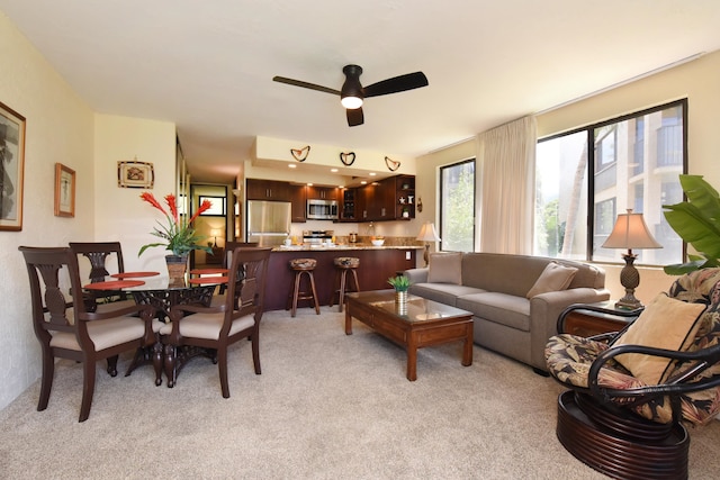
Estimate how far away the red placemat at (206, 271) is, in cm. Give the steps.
Edge pixels: (190, 272), (228, 271)
Actual span ≈ 38.2 cm
Span in pixels = √((228 - 190)² + (272 - 271)²) = 38 px
Focal length ≈ 320 px
Distance = focal length × actual span / span in pixels = 320 × 38.2 / 38 = 321.7 cm
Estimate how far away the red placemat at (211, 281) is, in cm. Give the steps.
Edge pixels: (189, 282), (228, 279)
Actual span ≈ 32.2 cm
Span in pixels = √((228 - 189)² + (282 - 279)²) = 39 px
Distance = focal length × actual span / span in pixels = 320 × 32.2 / 39 = 264.2 cm
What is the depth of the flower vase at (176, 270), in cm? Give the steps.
Edge pixels: (176, 254), (176, 286)
Actual span ≈ 26.8 cm
Span in pixels = 286 - 254 = 32 px
Distance = focal length × actual span / span in pixels = 320 × 26.8 / 32 = 268.0 cm
